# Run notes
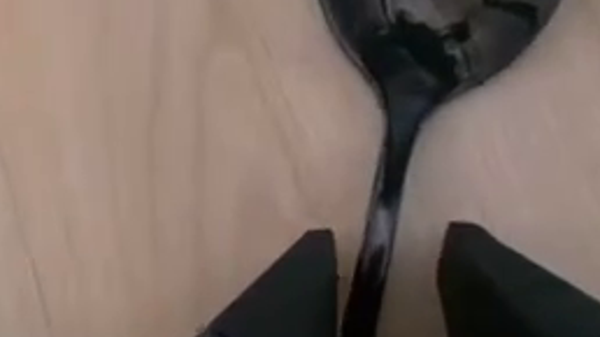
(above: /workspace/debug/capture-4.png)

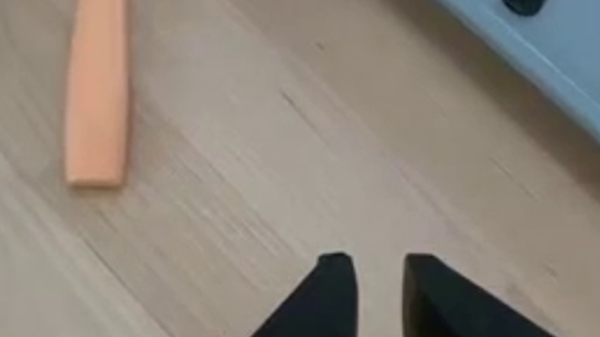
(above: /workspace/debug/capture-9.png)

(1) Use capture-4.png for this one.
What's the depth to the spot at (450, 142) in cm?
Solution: 10.0
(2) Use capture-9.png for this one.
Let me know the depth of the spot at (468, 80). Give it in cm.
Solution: 27.7
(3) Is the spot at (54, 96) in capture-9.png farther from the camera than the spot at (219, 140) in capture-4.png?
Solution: yes
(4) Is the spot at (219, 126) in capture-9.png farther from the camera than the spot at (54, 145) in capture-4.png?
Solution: yes
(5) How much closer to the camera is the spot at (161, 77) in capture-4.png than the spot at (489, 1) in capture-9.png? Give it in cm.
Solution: 18.3
